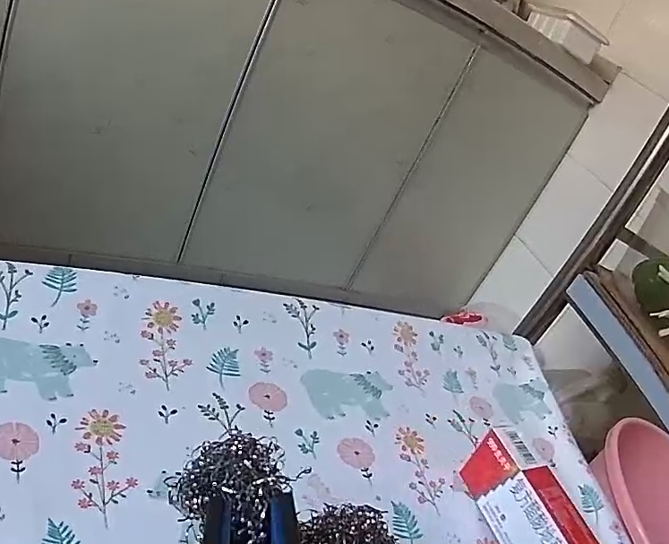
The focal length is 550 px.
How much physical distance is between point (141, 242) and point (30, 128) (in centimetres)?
32.0

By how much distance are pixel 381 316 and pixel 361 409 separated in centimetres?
9.1

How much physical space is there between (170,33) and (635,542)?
88.1 centimetres

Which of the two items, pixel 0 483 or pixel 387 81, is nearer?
pixel 0 483

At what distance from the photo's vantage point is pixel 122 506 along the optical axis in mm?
203

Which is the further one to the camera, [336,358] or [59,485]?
[336,358]

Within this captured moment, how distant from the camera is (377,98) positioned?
1.001 meters

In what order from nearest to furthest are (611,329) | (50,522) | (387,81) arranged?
(50,522) < (611,329) < (387,81)

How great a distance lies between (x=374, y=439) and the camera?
310mm

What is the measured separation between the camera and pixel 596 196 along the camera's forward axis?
115.7 cm

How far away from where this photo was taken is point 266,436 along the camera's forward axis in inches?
10.72

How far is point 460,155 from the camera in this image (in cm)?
114.7

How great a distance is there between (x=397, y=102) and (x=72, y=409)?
0.915 metres

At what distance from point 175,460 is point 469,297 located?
1.291 meters

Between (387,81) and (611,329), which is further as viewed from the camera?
(387,81)

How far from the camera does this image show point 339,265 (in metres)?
1.238

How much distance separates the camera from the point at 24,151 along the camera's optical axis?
2.668ft

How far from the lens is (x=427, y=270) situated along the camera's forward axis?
133.7 cm

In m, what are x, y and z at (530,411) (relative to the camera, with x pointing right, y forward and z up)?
(0.159, 0.410, -0.104)

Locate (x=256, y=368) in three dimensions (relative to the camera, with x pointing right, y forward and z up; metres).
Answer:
(-0.044, 0.309, -0.055)

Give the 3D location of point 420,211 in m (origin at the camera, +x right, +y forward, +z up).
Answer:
(0.190, 1.208, 0.135)

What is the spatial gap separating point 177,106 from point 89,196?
229mm

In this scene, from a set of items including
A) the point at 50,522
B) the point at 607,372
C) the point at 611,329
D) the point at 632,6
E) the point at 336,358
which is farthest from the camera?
the point at 632,6
